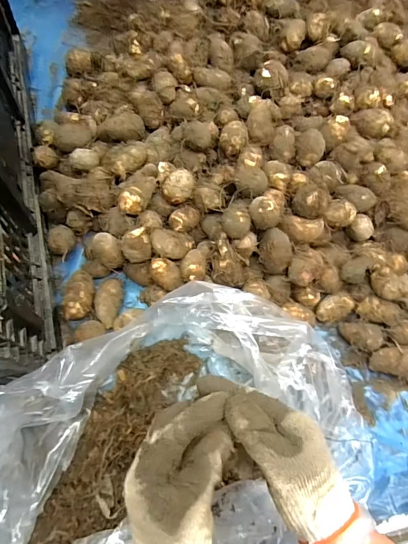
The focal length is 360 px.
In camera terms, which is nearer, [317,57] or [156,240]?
[156,240]

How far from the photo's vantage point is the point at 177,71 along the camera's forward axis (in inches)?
21.40

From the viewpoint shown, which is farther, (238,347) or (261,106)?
(261,106)

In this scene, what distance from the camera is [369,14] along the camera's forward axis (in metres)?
0.589

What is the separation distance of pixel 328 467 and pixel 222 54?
0.573 m

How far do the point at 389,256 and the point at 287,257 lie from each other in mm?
143

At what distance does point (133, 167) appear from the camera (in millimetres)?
479

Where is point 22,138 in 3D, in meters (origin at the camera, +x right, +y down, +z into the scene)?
(-0.265, -0.195, 0.521)

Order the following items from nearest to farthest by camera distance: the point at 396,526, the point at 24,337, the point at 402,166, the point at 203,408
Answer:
the point at 203,408, the point at 24,337, the point at 396,526, the point at 402,166

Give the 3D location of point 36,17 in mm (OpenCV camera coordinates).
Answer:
(-316, -479, 672)

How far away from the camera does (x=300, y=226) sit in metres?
0.453

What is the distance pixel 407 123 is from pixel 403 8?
0.343m

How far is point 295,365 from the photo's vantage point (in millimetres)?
407

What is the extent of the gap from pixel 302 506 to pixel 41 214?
0.463 metres

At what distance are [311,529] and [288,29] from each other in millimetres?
629

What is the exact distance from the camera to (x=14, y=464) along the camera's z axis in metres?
0.389

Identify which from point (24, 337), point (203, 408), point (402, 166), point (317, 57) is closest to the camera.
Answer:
point (203, 408)

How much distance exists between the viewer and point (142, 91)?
0.552 meters

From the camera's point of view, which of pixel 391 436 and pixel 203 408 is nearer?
pixel 203 408

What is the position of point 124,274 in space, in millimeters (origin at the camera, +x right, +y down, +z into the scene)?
(-113, 4, 506)

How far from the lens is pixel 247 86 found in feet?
1.778

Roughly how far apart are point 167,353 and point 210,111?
0.354 m

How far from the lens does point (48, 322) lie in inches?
17.48
